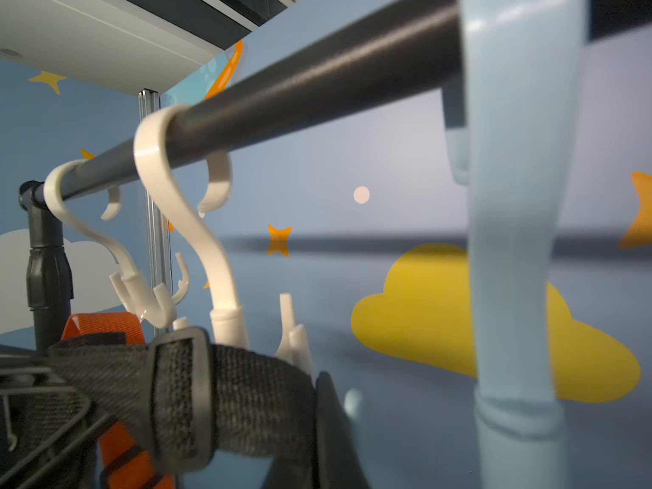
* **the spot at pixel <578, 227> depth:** 27.0 cm
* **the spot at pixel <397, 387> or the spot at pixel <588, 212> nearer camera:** the spot at pixel <588, 212>
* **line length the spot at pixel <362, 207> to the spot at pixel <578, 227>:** 20.9 cm
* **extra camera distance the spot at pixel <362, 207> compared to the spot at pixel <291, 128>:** 29.4 cm
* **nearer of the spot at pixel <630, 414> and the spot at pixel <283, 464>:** the spot at pixel <283, 464>
